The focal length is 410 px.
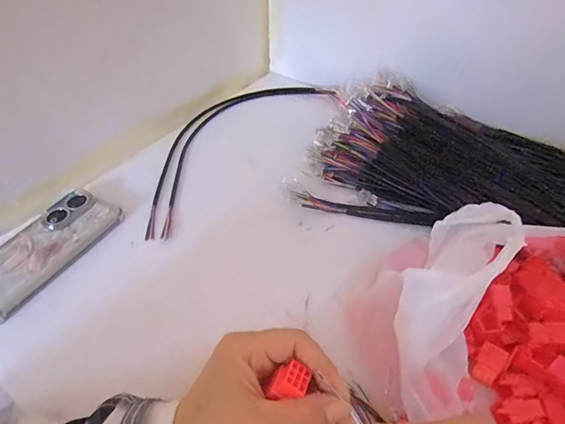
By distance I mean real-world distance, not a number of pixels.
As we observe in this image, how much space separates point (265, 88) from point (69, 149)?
1.031 feet

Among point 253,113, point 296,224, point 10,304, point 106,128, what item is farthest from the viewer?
point 253,113

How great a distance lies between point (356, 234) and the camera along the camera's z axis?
0.442 meters

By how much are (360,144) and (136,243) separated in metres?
0.283

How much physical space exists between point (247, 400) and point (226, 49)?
1.754ft

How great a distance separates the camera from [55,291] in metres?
0.375

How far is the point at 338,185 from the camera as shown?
494mm

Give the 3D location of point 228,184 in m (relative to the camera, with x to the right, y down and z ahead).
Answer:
(-0.065, -0.034, 0.489)

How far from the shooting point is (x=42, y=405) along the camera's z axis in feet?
1.038

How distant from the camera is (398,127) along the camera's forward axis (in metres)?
0.511

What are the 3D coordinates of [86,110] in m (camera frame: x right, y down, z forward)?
(-0.229, -0.119, 0.462)

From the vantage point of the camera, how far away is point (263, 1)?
61.8cm

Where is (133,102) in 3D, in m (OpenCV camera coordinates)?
(-0.196, -0.144, 0.525)

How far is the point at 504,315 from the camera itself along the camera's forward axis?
1.164 ft

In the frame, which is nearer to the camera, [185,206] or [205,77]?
[185,206]

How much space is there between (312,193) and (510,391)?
0.259m

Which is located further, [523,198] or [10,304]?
[523,198]

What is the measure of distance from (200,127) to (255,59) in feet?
0.567

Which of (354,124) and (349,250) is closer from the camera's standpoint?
(349,250)

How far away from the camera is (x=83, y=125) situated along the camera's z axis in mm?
468

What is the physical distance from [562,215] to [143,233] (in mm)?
450

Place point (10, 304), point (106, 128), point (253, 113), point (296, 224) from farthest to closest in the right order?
1. point (253, 113)
2. point (106, 128)
3. point (296, 224)
4. point (10, 304)

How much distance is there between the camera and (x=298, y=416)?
223mm
